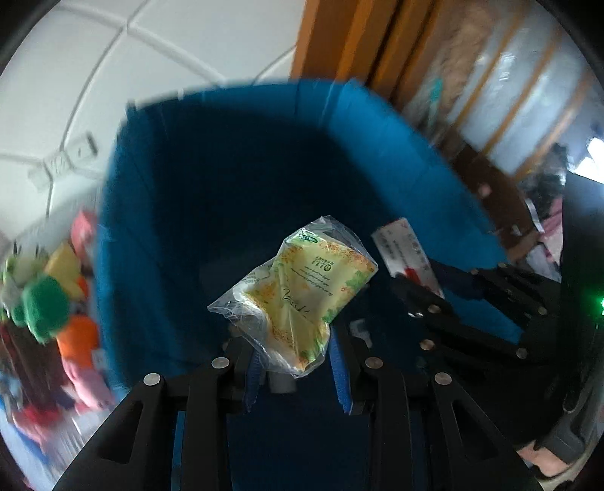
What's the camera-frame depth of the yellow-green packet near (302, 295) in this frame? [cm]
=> 10.7 centimetres
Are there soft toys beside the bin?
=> Yes, on the left.
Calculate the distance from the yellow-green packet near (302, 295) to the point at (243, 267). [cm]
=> 35.7 centimetres
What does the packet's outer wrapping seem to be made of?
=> It seems to be made of clear, thin plastic.
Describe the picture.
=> A black gripper holds a clear plastic-wrapped packet over a deep blue bin, with colorful plush toys off to the left and another gripper holding a white item on the right.
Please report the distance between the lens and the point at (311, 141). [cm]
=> 45.6 centimetres
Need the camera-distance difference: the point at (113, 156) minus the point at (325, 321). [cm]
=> 6.5 centimetres
